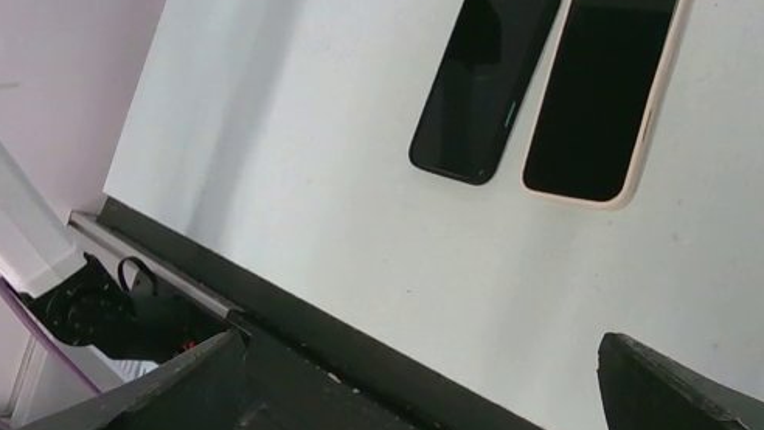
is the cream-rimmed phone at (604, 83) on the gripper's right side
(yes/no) Yes
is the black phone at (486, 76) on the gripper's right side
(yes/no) Yes
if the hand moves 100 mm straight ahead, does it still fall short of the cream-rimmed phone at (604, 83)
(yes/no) Yes
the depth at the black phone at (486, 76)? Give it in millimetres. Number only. 424
